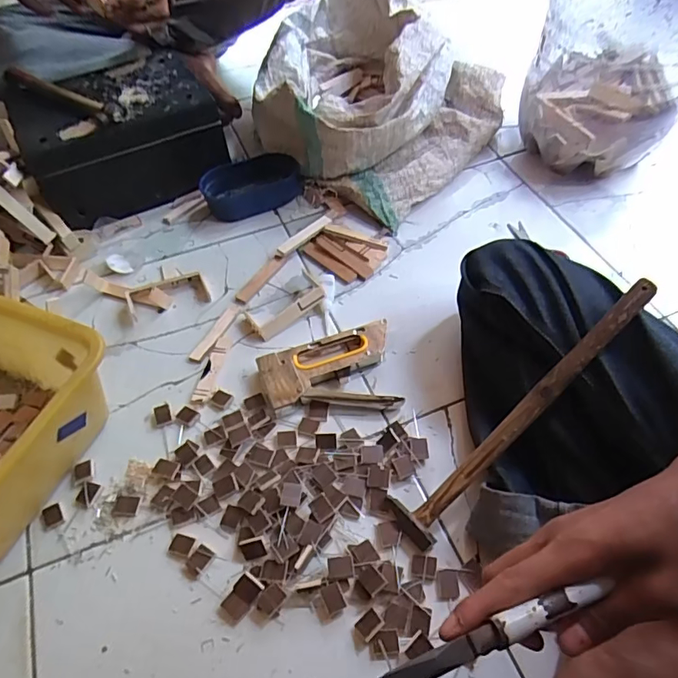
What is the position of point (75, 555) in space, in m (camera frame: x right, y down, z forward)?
(-0.264, 0.218, 0.497)

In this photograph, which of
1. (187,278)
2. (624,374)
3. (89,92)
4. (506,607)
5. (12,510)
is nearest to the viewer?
(506,607)

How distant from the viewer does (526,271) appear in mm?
535

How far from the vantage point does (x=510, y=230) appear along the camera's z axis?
77.5 cm

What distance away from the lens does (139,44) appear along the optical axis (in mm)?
906

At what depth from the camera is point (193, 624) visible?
1.485 ft

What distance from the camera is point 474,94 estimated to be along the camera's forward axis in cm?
89.3

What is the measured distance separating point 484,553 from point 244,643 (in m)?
0.241

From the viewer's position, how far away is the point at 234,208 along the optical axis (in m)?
0.793

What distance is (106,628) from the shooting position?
45.5 cm

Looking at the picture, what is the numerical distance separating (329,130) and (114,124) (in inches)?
11.80

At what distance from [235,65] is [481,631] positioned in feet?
3.757

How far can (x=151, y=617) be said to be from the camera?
1.507ft

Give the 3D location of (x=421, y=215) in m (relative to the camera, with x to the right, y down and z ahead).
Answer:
(0.130, -0.190, 0.784)

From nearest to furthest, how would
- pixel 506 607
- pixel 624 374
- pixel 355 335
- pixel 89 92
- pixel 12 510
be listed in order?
1. pixel 506 607
2. pixel 624 374
3. pixel 12 510
4. pixel 355 335
5. pixel 89 92

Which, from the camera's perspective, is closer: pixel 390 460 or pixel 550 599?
pixel 550 599

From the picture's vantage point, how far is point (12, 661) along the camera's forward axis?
0.440 metres

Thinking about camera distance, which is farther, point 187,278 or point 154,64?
point 154,64

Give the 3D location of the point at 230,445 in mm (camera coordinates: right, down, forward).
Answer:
(-119, 120, 553)

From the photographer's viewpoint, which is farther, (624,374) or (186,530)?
(186,530)

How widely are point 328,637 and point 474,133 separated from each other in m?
0.776

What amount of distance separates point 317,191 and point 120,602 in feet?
2.059

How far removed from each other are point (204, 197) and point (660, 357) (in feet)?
2.176
